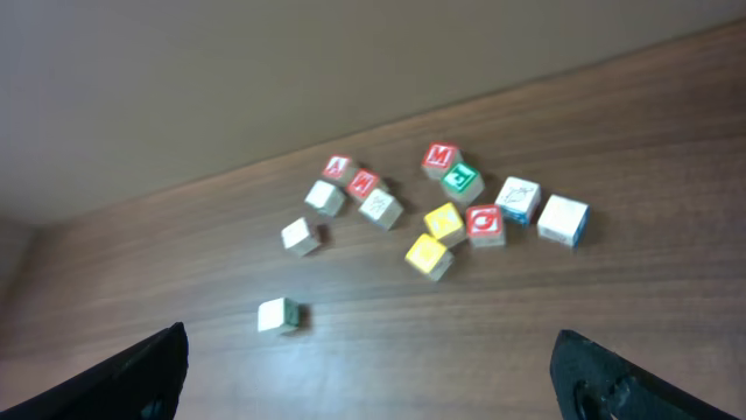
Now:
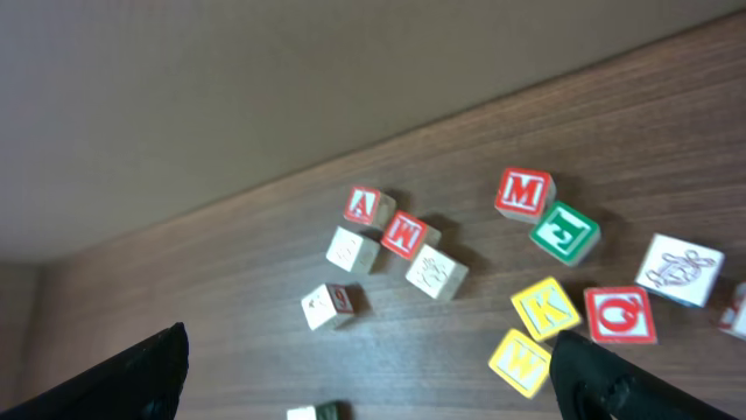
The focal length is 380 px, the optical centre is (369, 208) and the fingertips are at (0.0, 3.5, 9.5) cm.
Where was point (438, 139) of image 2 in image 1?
[394, 132]
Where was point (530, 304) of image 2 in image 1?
[435, 218]
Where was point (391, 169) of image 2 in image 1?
[359, 150]
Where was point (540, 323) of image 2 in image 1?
[439, 229]
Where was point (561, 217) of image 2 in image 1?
[459, 169]
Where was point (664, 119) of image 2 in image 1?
[527, 124]
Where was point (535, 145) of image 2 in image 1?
[453, 136]
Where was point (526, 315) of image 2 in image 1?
[432, 225]
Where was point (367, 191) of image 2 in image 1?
[341, 157]
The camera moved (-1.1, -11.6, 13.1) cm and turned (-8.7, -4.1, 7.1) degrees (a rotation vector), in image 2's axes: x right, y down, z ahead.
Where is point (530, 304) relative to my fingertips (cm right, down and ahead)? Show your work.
In image 1: (435, 218)
Lens distortion: small
With the camera's turn undone = (435, 218) rotated by (8.7, 4.1, -7.1) degrees = (461, 150)
Parallax in y = 150 - 304 = -154 px
Pixels from centre = 150 - 208 = -58 px
Depth = (focal length · move down - pixels from centre · move ahead) / parallax = (380 · (-11.6) - (-58) · 13.1) / (-154) = (-4408 - (-759.8)) / (-154) = -3648.2 / (-154) = 23.7 cm
Right of the camera = (x - centre x) · depth / focal length = (530 - 369) · 23.7 / 380 = 10.0 cm
Down from the camera = (y - centre y) · depth / focal length = (304 - 208) · 23.7 / 380 = 6.0 cm
From the fingertips = (right, down, depth) - fingertips = (10.0, 6.0, 23.7) - (0.0, 3.5, 9.5) = (10.0, 2.5, 14.2) cm
Would the fingertips close on that exact spot? no
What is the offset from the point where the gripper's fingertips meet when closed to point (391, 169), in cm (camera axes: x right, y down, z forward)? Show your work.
In image 1: (359, 150)
Lens distortion: small
With the camera's turn undone = (359, 150) rotated by (8.7, 4.1, -7.1) degrees = (375, 89)
Parallax in y = 89 - 169 = -80 px
Pixels from centre = 89 - 208 = -119 px
Depth = (focal length · move down - pixels from centre · move ahead) / parallax = (380 · (-11.6) - (-119) · 13.1) / (-80) = (-4408 - (-1558.9)) / (-80) = -2849.1 / (-80) = 35.6 cm
Right of the camera = (x - centre x) · depth / focal length = (391 - 369) · 35.6 / 380 = 2.1 cm
Down from the camera = (y - centre y) · depth / focal length = (169 - 208) · 35.6 / 380 = -3.7 cm
From the fingertips = (right, down, depth) - fingertips = (2.1, -3.7, 35.6) - (0.0, 3.5, 9.5) = (2.1, -7.2, 26.1) cm
Would the fingertips close on that exact spot? no
